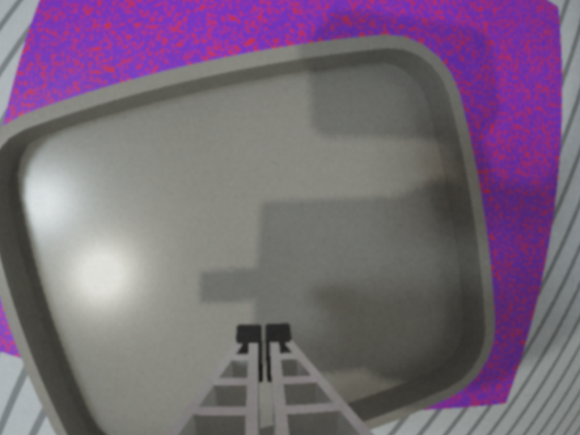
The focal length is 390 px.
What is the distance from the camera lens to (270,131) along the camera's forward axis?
14.7 centimetres

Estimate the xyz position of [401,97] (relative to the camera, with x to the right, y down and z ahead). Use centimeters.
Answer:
(4.8, -5.1, 15.6)

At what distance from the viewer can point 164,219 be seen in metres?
0.14

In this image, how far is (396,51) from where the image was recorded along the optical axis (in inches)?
5.51

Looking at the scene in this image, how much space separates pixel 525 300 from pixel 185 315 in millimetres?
172

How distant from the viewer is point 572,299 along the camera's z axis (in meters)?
0.19

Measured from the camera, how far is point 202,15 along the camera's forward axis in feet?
0.47

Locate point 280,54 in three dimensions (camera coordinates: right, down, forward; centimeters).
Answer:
(-0.3, -5.8, 12.9)

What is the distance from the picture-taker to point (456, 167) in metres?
0.15

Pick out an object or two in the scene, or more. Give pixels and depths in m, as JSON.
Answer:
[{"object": "tray", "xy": [241, 233], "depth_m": 0.148}]

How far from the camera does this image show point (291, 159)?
0.15 m

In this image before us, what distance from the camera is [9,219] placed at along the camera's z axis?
0.13 metres

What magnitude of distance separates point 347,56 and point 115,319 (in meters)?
0.14
